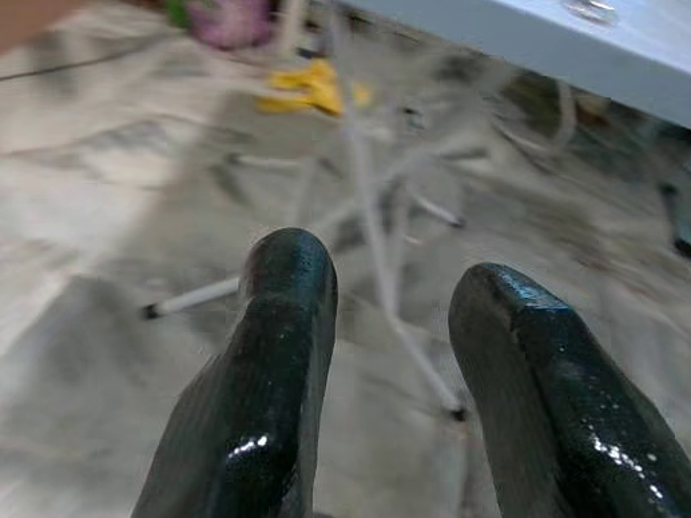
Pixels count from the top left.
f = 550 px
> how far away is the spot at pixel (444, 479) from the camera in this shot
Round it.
0.92 m
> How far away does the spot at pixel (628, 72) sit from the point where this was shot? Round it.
0.42 m
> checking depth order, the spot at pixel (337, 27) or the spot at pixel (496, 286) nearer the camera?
the spot at pixel (496, 286)
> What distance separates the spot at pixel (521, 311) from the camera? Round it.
0.08 m
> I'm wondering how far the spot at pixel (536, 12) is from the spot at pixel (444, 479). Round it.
0.77 m
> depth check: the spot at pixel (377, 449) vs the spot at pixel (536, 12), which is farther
the spot at pixel (377, 449)
